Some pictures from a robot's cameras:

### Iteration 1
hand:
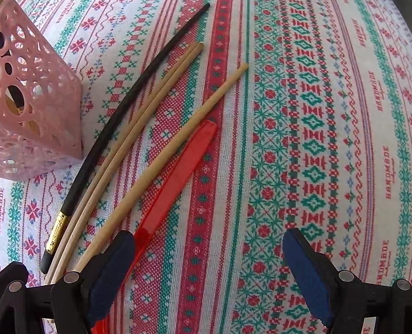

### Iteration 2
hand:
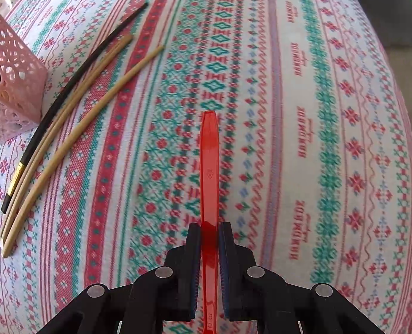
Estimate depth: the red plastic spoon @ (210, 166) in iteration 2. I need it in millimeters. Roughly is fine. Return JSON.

{"result_mm": 111}

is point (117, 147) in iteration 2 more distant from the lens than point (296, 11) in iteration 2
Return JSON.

{"result": false}

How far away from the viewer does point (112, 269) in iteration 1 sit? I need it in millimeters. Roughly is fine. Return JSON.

{"result_mm": 76}

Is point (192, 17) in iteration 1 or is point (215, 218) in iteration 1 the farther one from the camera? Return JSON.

{"result": "point (192, 17) in iteration 1"}

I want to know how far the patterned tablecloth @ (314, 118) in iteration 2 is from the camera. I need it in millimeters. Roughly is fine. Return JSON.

{"result_mm": 143}

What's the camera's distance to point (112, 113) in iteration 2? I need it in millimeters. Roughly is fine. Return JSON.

{"result_mm": 147}

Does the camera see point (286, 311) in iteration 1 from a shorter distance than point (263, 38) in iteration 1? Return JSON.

{"result": true}

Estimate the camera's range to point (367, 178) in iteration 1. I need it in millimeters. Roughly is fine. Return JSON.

{"result_mm": 139}

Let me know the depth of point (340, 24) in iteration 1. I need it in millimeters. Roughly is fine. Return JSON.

{"result_mm": 167}

